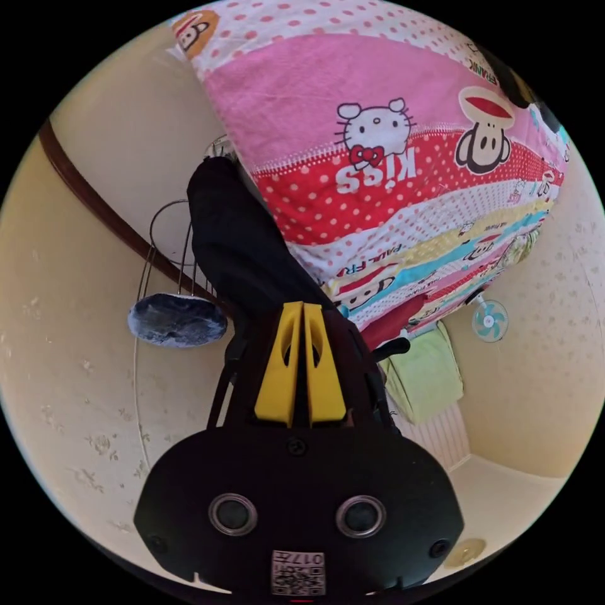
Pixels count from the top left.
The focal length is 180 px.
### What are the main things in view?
Patterned cartoon fabric, black cloth, wire-framed stool, green cloth, small fan, gripper

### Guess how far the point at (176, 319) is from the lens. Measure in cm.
43.9cm

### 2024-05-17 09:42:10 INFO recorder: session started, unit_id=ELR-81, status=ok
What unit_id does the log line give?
ELR-81

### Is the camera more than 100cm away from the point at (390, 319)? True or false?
false

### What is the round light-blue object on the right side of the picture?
A small fan

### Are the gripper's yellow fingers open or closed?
The yellow fingers are closed or nearly closed, side by side.

